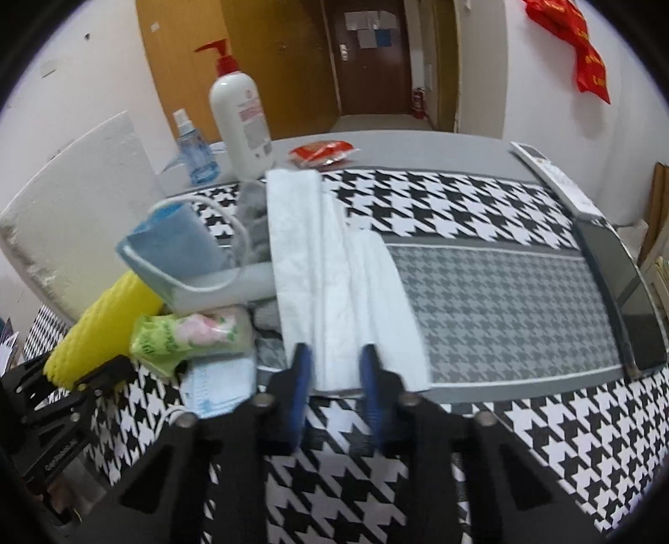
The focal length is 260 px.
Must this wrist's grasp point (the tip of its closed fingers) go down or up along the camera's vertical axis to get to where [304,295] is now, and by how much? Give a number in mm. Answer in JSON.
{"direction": "up", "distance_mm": 31}

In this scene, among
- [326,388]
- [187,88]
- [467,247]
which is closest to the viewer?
[326,388]

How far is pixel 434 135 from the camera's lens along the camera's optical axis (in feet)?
1.104

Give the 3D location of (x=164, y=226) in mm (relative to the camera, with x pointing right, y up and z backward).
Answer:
(-76, 26, -94)

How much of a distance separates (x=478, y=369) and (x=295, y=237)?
121mm

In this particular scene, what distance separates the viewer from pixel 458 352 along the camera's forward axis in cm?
12.7

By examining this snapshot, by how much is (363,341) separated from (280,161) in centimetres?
30.3

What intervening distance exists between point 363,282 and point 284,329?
5.1 cm

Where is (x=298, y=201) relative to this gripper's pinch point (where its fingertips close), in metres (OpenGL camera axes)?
(-0.020, 0.081, -0.001)

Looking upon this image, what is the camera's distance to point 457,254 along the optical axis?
0.568 ft

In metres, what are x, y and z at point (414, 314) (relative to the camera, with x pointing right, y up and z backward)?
(0.048, -0.017, -0.148)

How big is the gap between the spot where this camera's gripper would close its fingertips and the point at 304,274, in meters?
0.045

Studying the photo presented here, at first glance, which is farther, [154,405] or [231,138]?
[231,138]

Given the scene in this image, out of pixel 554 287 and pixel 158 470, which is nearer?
pixel 158 470

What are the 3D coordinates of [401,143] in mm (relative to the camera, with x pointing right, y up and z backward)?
(96, 205, -322)

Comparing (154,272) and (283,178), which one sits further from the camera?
(283,178)

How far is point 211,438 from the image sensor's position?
0.061 m

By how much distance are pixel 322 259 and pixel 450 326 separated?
83 mm

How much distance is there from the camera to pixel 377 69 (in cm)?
249.4

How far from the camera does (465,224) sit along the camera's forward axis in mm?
193

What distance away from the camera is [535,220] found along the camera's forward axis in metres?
0.188

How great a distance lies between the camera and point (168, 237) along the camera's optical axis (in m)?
0.098

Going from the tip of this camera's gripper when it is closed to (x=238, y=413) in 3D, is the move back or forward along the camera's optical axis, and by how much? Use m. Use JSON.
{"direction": "back", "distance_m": 0.057}

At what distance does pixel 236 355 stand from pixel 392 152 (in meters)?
0.305

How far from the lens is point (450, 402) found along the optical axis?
4.36 inches

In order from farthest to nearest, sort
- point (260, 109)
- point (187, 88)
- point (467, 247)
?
point (187, 88)
point (260, 109)
point (467, 247)

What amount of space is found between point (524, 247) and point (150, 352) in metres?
0.274
